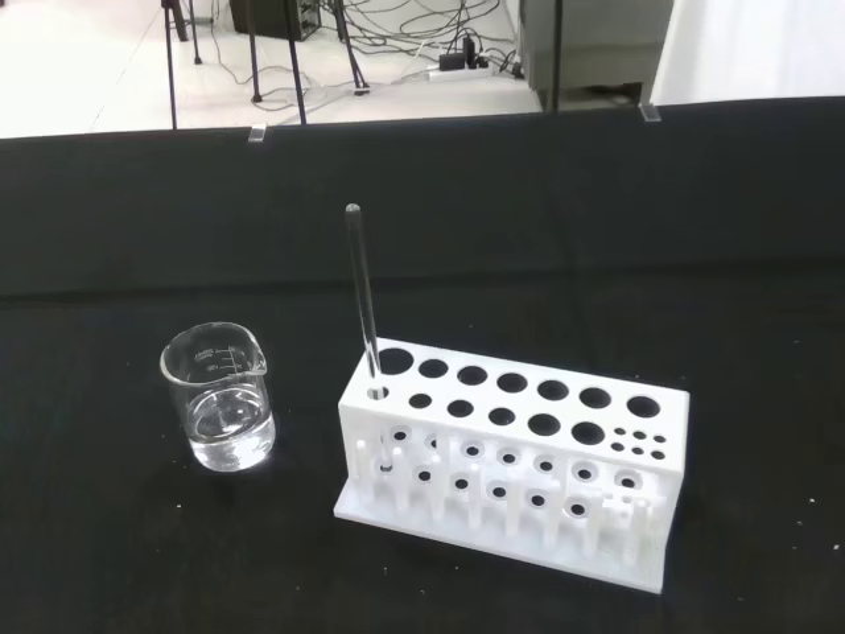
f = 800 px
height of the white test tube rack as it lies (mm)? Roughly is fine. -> 89 mm.
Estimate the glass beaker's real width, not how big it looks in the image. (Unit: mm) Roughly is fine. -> 62 mm.
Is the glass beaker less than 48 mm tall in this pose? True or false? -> False.
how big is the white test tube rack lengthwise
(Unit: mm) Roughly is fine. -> 226 mm.
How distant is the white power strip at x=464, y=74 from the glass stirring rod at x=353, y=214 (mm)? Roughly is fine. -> 2486 mm.
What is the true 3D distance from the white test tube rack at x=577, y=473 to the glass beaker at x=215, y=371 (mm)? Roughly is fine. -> 287 mm.
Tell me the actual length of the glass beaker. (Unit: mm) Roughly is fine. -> 115 mm.
